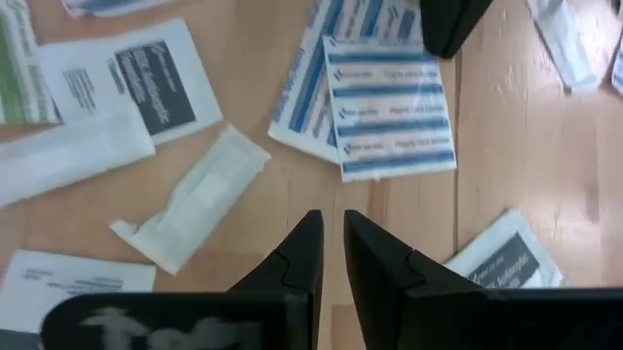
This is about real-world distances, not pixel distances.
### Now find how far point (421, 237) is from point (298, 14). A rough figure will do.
roughly 0.12 meters

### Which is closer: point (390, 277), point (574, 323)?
I'd say point (574, 323).

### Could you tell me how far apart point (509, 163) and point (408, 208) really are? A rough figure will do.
Straight line: 0.06 meters.

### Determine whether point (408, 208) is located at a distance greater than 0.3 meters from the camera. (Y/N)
N

